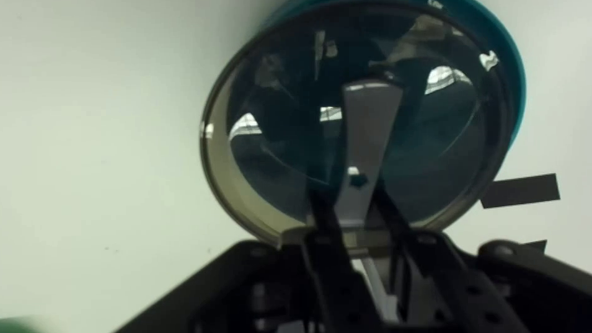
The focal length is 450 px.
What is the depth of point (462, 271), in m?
0.105
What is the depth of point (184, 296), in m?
0.103
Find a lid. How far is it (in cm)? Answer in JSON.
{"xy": [362, 87], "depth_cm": 14.0}
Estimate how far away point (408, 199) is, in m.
0.172
